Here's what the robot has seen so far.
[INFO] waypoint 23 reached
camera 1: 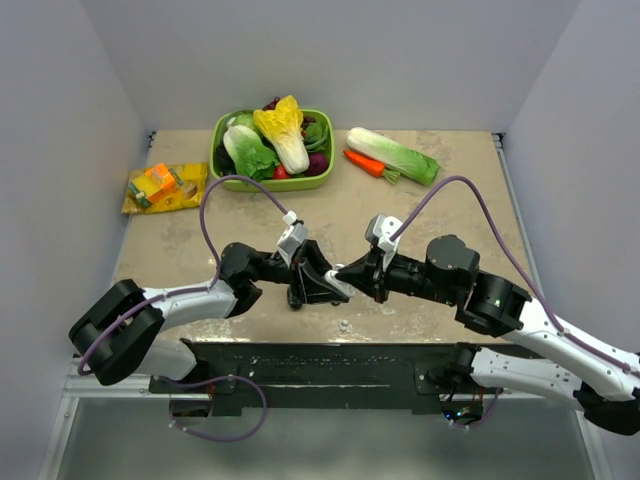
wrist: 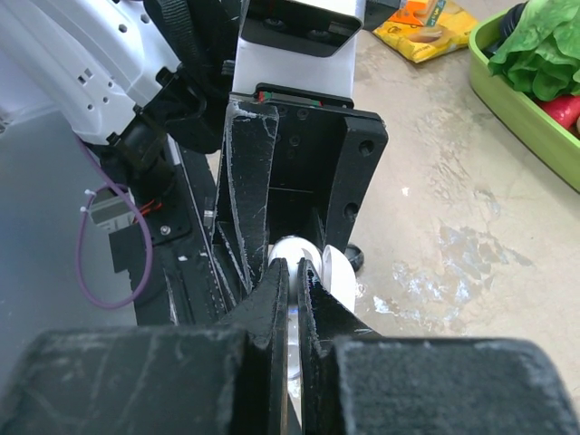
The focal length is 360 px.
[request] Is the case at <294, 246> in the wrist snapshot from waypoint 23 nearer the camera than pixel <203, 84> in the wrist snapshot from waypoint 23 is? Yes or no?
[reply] yes
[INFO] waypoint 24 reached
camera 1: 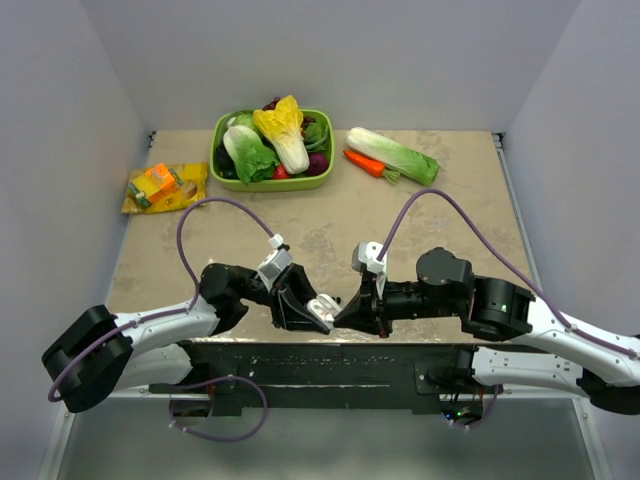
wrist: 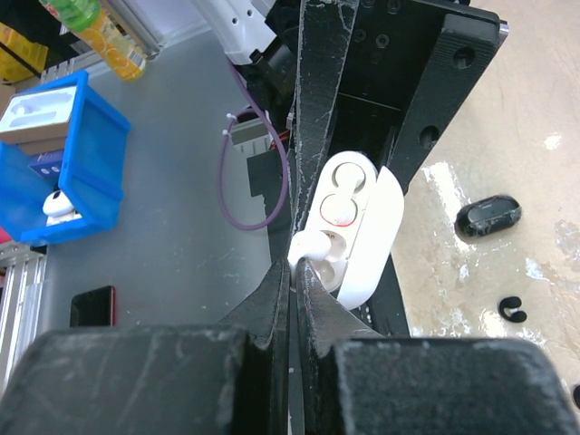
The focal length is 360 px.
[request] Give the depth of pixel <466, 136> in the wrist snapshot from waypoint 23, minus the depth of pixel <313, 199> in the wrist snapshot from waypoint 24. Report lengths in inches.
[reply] 15.1
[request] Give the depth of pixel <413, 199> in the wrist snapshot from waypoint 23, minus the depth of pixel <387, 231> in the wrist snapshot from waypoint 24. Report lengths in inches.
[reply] 14.2
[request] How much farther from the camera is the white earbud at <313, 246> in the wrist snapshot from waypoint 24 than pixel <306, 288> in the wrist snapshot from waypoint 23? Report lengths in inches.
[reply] 1.5
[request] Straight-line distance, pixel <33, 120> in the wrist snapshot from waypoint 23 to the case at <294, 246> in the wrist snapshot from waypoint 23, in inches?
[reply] 27.8
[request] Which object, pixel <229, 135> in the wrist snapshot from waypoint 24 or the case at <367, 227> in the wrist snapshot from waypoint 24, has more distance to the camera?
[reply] pixel <229, 135> in the wrist snapshot from waypoint 24
